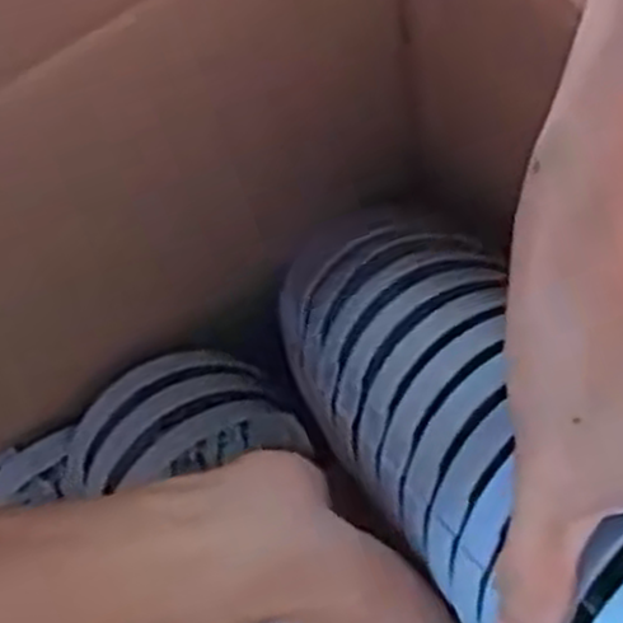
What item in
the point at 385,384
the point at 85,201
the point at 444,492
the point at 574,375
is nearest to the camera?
the point at 574,375

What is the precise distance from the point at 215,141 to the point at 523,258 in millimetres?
167

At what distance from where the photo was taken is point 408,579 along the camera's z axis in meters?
0.315

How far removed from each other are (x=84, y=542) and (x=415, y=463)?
10.5 centimetres

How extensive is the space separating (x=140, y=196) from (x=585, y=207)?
0.205 meters

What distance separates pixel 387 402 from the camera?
1.098 ft

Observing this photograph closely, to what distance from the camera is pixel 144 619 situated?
280 millimetres

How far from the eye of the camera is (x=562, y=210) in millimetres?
224

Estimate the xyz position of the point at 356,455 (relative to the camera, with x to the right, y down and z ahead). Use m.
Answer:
(0.017, 0.053, 0.353)

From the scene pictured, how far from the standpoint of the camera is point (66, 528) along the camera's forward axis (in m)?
0.284

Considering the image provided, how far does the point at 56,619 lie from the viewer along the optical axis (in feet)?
0.891

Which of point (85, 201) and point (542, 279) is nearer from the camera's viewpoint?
point (542, 279)

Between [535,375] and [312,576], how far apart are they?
105 mm

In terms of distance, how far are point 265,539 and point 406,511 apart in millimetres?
49

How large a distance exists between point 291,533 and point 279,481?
21 millimetres

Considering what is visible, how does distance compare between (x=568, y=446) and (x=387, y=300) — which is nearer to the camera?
(x=568, y=446)

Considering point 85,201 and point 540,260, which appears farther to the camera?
point 85,201

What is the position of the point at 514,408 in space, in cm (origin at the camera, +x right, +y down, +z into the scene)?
(5.3, 2.5, 24.8)

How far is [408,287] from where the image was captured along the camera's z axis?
355 millimetres

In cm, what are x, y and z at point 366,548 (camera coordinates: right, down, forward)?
(1.8, 7.9, 31.5)

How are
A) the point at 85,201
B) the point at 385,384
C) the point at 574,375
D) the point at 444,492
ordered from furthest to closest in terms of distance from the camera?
the point at 85,201 > the point at 385,384 > the point at 444,492 > the point at 574,375

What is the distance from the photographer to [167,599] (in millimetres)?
284

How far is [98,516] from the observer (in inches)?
11.38
